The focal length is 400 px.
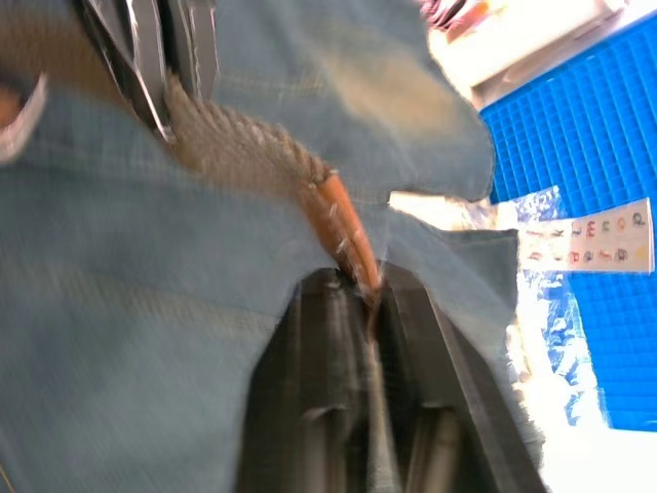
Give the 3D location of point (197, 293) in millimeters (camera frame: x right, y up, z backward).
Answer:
(-77, -30, -237)

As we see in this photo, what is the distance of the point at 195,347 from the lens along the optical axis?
0.225 meters

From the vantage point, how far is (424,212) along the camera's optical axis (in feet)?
1.273

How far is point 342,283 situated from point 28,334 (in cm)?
18.1

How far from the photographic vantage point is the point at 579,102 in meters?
0.479

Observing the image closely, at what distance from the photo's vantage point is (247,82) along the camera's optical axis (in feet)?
1.006

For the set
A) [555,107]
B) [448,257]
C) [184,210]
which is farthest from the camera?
[555,107]

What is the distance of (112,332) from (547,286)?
0.446 m

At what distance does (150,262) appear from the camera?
0.227 meters

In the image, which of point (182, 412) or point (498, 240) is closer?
point (182, 412)

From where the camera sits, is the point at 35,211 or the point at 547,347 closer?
the point at 35,211

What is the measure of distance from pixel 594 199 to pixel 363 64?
304 mm

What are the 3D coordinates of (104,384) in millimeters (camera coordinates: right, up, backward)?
(-110, -70, -197)

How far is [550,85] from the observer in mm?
509

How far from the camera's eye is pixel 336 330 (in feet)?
0.227

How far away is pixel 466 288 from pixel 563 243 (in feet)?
0.600

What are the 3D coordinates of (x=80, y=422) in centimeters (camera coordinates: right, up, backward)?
(-11.5, -8.4, -18.6)

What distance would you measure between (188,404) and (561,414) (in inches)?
15.35

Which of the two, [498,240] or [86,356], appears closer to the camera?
[86,356]

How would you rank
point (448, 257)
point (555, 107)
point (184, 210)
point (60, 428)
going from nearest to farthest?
point (60, 428), point (184, 210), point (448, 257), point (555, 107)

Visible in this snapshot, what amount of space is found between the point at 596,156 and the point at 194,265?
46.0 cm

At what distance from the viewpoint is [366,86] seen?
1.297ft

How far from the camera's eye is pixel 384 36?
0.444 metres
